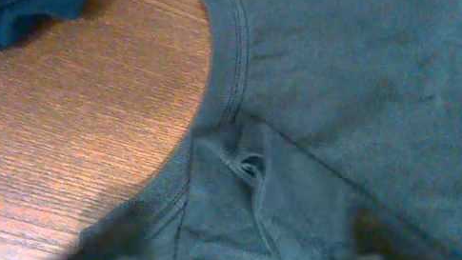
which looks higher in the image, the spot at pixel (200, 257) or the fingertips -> the fingertips
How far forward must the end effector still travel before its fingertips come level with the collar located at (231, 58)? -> 13.2 cm
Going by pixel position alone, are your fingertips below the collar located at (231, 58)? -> yes
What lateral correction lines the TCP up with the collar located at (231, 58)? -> 1.3 cm left
